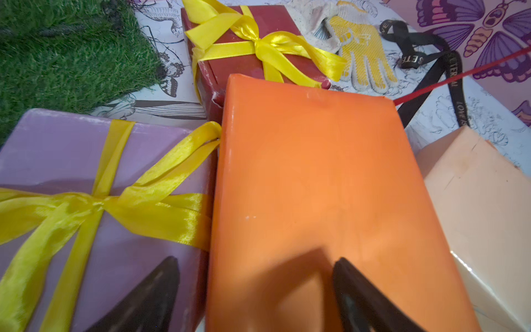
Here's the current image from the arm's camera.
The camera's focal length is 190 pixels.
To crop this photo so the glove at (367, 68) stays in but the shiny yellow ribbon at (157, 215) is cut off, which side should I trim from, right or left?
Left

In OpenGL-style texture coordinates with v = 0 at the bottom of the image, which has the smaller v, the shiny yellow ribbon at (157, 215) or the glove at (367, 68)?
The shiny yellow ribbon

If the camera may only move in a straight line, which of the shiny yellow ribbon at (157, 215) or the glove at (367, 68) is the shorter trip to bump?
The shiny yellow ribbon

